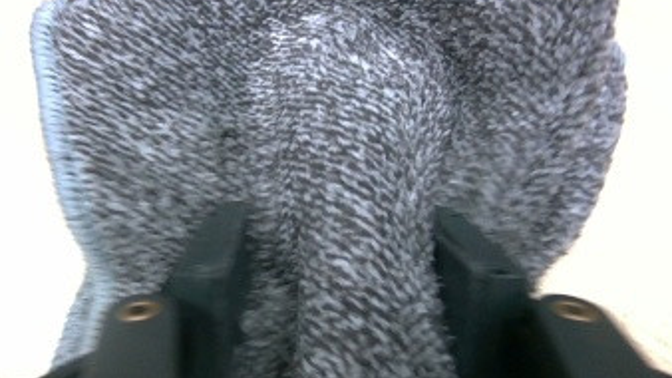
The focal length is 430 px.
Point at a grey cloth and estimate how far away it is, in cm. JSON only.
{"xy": [348, 98], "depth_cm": 9.1}
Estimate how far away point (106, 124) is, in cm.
9.4
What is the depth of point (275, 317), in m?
0.09
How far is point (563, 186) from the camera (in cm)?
9.4
